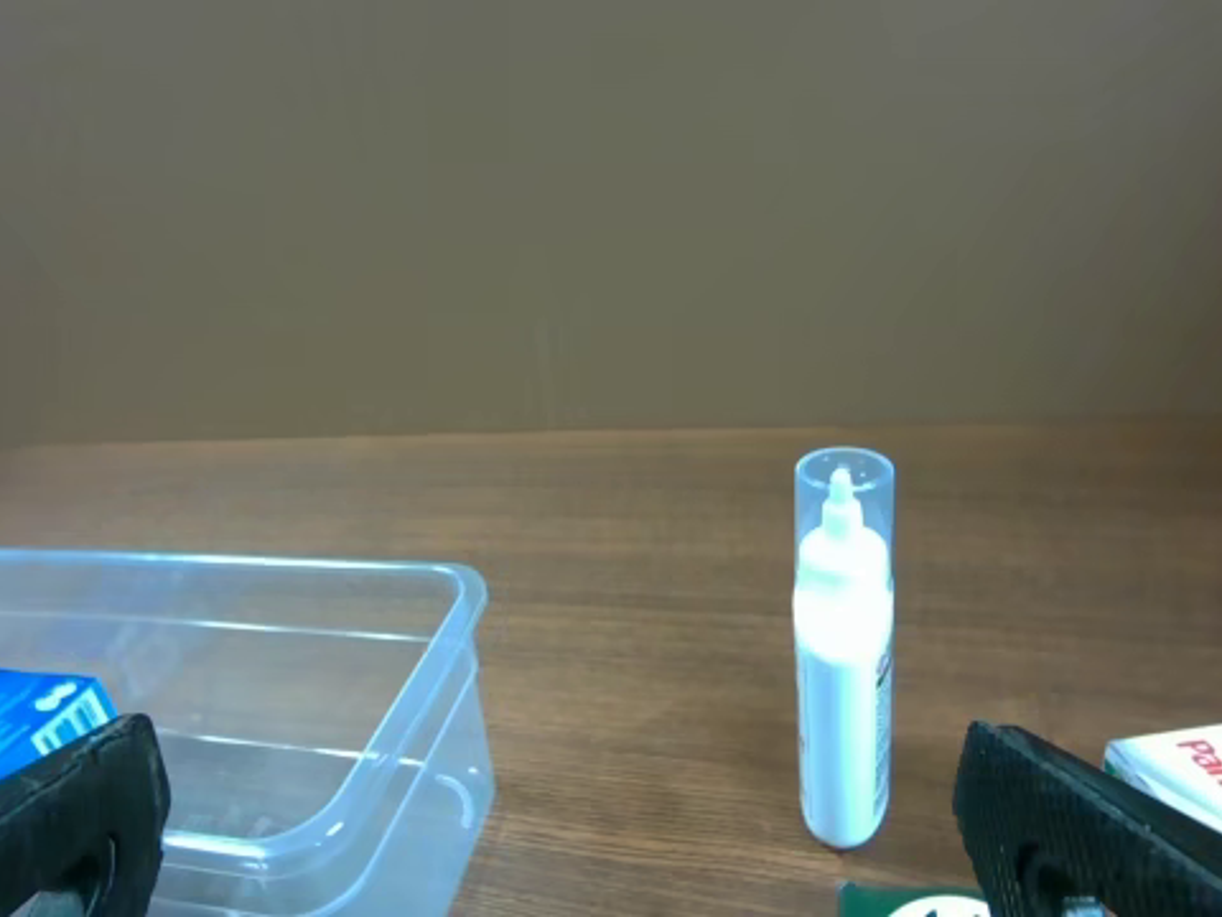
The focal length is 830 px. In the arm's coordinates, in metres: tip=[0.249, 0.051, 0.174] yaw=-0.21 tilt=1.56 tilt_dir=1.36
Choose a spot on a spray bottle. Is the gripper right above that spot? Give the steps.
Spray bottle: pixel (841, 475)
Going straight down, the gripper lands: below the image
Offset right in the image ≈ 0.072 m
Offset up in the image ≈ 0.152 m
Image right, in the arm's axes = (cos(yaw), sin(yaw)) = (cos(-0.21), sin(-0.21)) = (0.978, -0.208)
Image up, in the arm's axes = (-sin(yaw), cos(yaw)) = (0.208, 0.978)
Move = offset right · image right + offset up · image up = 0.072 · (0.978, -0.208) + 0.152 · (0.208, 0.978) = (0.102, 0.134) m
Goal = tip + move = (0.249, 0.051) + (0.102, 0.134) = (0.351, 0.185) m
Distance to move = √(0.102² + 0.134²) = 0.168 m
Lined up (within 0.02 m)? 0.168 ≥ 0.02, so no
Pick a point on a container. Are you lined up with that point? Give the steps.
Container: pixel (294, 663)
Going straight down, the gripper lands: below the image
Offset right in the image ≈ -0.140 m
Offset up in the image ≈ 0.202 m
Image right, in the arm's axes = (cos(yaw), sin(yaw)) = (cos(-0.21), sin(-0.21)) = (0.978, -0.208)
Image up, in the arm's axes = (-sin(yaw), cos(yaw)) = (0.208, 0.978)
Move = offset right · image right + offset up · image up = -0.140 · (0.978, -0.208) + 0.202 · (0.208, 0.978) = (-0.095, 0.227) m
Goal = tip + move = (0.249, 0.051) + (-0.095, 0.227) = (0.154, 0.278) m
Distance to move = √((-0.095)² + 0.227²) = 0.246 m
Lined up (within 0.02 m)? 0.246 ≥ 0.02, so no
